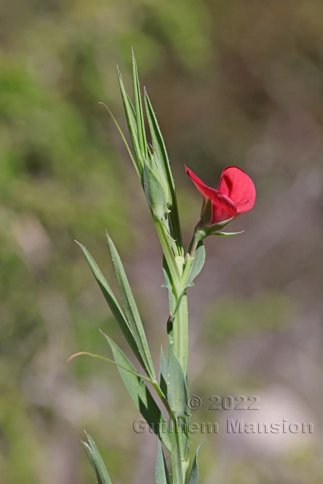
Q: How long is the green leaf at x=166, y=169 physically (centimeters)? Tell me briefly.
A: 3.5 cm end to end.
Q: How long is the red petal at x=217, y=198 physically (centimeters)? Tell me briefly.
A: 1.4 cm end to end.
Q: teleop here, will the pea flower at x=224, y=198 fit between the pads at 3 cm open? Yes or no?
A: Yes
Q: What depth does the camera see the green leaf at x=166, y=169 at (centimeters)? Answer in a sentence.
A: The camera is 13.2 cm from the green leaf at x=166, y=169.
